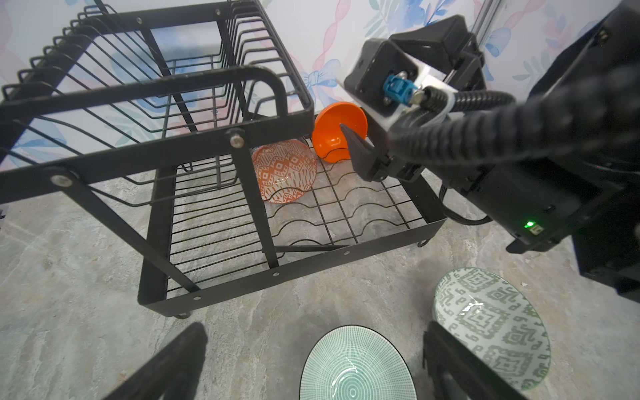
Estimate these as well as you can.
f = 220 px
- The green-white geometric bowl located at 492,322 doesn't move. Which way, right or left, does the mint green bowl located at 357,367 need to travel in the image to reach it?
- right
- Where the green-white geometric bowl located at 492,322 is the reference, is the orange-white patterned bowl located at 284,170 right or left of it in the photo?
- left
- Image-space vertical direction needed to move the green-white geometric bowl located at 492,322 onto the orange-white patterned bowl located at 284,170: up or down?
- up
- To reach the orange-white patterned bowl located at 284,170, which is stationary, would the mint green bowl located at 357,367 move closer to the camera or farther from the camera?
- farther
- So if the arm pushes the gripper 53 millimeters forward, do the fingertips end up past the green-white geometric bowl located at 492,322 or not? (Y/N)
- N
